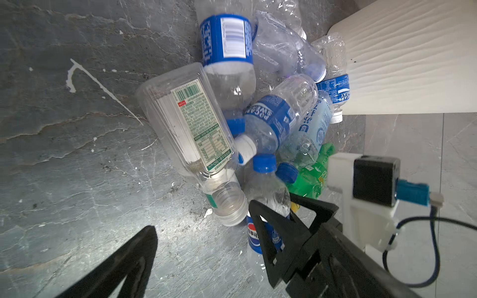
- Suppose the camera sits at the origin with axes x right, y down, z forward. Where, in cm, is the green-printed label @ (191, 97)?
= [-3.9, -3.4, 13.9]
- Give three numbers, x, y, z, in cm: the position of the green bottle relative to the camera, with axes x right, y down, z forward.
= [11.5, 6.8, 27.2]
